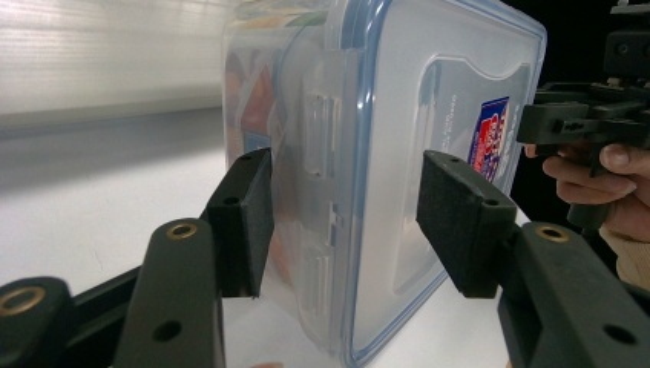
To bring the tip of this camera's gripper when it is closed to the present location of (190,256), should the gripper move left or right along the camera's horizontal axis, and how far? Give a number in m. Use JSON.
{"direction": "left", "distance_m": 0.032}

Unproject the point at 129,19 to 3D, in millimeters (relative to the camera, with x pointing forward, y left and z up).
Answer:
(251, 149, 126)

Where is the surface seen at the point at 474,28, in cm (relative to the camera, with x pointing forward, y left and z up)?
(14.4, -6.5, 6.8)

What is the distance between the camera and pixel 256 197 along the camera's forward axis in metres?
0.088

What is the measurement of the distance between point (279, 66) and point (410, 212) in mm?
82

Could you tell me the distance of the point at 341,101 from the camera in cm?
9.0

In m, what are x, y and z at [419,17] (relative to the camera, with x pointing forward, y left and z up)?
(0.098, -0.028, 0.049)

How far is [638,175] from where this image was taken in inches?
9.81

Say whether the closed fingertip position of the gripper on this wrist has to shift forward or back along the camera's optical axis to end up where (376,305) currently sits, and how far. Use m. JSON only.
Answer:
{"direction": "forward", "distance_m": 0.028}

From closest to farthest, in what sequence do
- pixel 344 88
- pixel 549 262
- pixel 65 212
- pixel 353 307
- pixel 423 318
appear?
pixel 549 262, pixel 344 88, pixel 353 307, pixel 65 212, pixel 423 318

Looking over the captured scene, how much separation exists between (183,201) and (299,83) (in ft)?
0.458

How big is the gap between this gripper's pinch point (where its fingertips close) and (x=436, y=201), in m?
0.031

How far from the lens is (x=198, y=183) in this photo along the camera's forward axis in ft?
0.716

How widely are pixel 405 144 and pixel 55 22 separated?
242 mm

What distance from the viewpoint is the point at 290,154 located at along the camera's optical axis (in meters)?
0.108

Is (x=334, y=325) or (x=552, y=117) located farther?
(x=552, y=117)

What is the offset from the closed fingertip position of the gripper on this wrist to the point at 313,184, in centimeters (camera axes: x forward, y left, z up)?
(-0.7, 0.8, -0.5)

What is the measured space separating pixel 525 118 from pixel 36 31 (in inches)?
12.06

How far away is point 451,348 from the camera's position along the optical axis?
0.830 ft

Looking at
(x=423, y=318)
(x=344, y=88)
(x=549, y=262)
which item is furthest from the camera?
(x=423, y=318)

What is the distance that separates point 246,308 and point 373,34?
159mm

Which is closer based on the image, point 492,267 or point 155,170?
point 492,267

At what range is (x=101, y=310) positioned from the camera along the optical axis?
2.63 inches

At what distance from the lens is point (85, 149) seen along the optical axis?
191 mm

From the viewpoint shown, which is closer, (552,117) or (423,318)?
(552,117)

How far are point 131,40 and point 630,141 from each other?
1.121 feet

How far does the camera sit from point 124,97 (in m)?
0.208
